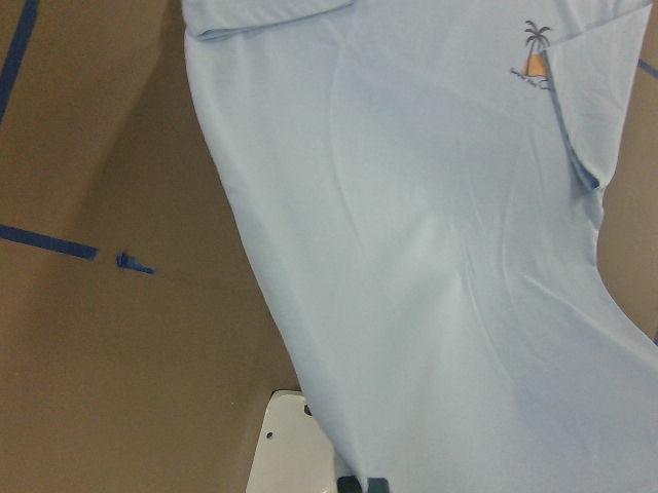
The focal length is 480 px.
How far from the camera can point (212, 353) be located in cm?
39.0

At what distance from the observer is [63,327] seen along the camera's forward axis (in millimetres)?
349

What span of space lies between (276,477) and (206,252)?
0.202 meters

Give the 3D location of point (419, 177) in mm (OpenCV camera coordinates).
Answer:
(80, -64, 424)

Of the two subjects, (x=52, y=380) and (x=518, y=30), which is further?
(x=518, y=30)

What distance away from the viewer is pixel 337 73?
1.266 feet

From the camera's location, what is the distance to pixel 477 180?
45.7 cm

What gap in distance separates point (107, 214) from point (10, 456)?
0.618 ft

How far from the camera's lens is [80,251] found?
1.148 ft

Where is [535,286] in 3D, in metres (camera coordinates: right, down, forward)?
(0.208, 0.037, 0.483)

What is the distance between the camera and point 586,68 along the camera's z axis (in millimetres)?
509

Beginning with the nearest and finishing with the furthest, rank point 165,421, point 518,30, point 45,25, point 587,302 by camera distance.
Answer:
point 45,25 → point 165,421 → point 518,30 → point 587,302

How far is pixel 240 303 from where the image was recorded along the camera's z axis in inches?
15.58

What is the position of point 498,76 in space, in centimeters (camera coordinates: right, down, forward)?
(16.4, -16.8, 46.4)

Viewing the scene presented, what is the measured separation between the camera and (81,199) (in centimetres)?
34.9

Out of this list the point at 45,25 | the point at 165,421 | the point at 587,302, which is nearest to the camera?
the point at 45,25

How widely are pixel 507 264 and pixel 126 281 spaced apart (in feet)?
1.135

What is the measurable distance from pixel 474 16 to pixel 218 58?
25.0 cm

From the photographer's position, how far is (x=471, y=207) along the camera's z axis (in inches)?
17.86

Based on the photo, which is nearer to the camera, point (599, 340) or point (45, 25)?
point (45, 25)

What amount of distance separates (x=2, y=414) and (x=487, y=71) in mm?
496

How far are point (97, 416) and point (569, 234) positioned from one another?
482 mm
